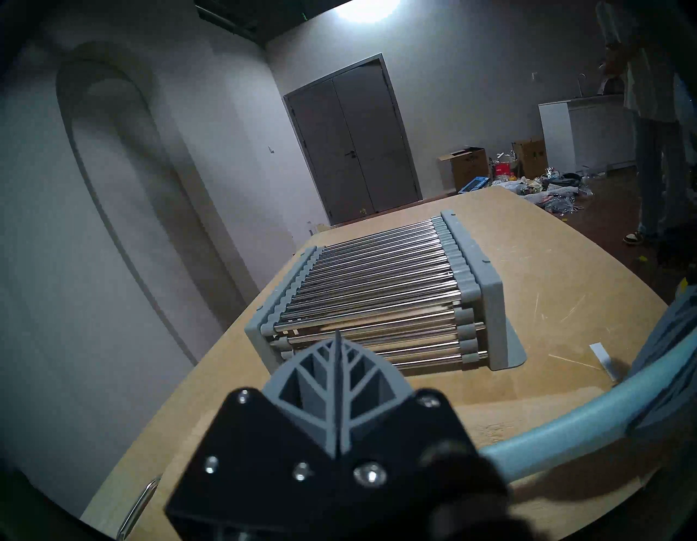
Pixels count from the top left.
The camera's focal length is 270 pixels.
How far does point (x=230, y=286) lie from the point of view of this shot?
Roughly 205.0 cm
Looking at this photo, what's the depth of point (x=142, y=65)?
Roughly 137.2 cm
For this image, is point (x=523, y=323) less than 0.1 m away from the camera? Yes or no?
No
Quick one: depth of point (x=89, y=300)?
Roughly 94.4 cm
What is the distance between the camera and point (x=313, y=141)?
Roughly 404.2 cm
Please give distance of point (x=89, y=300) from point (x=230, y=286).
Roughly 112.0 cm
